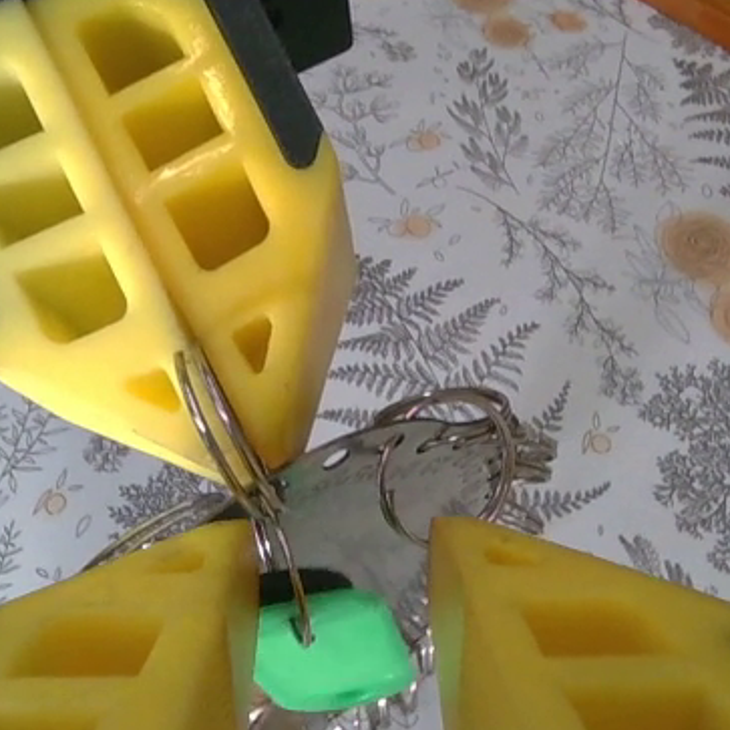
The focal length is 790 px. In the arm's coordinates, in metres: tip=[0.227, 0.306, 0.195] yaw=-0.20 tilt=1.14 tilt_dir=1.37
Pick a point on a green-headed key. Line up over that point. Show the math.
Green-headed key: at (330, 646)
Where the gripper would land: (342, 580)
Offset right in the image: about -0.002 m
Offset up in the image: about -0.006 m
Image right, in the arm's axes = (cos(yaw), sin(yaw)) = (cos(-0.20), sin(-0.20)) = (0.980, -0.199)
Image up, in the arm's axes = (-sin(yaw), cos(yaw)) = (0.199, 0.980)
Move = offset right * image right + offset up * image up = -0.002 * (0.980, -0.199) + (-0.006) * (0.199, 0.980) = (-0.003, -0.005) m
Target = tip + move = (0.227, 0.306) + (-0.003, -0.005) = (0.224, 0.301) m
Distance to move = sqrt((-0.003)^2 + (-0.005)^2) = 0.006 m
Lined up before moving (within 0.02 m)? 0.006 < 0.02, so yes
